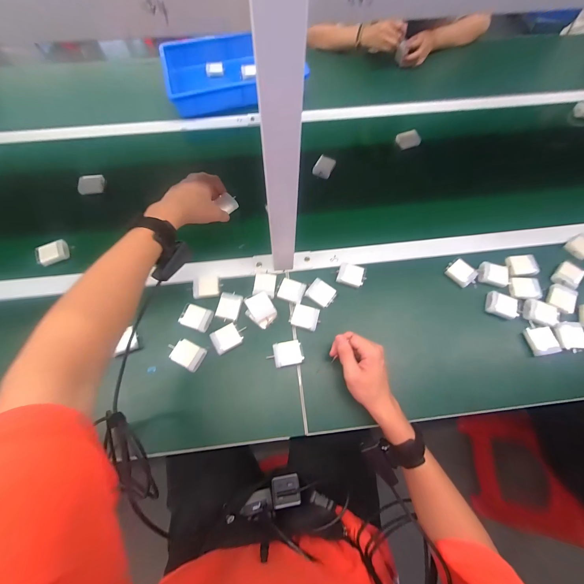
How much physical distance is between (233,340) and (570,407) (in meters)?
0.772

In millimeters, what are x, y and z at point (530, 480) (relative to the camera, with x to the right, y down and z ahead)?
(687, 542, 775)

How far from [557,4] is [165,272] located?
5.985ft

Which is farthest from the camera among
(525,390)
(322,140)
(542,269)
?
(322,140)

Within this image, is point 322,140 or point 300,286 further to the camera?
point 322,140

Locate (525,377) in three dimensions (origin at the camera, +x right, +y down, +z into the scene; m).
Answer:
(0.413, 0.151, 0.477)

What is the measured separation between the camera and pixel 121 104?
1041 millimetres

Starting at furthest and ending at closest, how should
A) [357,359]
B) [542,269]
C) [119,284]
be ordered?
[542,269], [357,359], [119,284]

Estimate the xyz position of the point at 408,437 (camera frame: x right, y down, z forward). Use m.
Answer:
(0.173, 0.216, 0.400)

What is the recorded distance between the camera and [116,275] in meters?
0.338

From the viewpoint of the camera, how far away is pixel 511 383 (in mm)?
471

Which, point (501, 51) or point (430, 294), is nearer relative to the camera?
point (430, 294)

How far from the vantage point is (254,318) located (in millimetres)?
481

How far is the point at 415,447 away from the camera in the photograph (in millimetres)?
392

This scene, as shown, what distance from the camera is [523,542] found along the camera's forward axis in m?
1.438

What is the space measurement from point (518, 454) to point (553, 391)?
1.588 feet

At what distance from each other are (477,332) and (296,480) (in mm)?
432

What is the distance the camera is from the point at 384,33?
741 millimetres

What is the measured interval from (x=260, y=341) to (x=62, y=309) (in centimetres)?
29.0

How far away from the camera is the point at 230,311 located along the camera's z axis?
1.657 ft

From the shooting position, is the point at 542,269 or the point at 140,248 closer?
the point at 140,248

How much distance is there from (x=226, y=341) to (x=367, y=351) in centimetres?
24.2

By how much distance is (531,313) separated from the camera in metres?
0.501
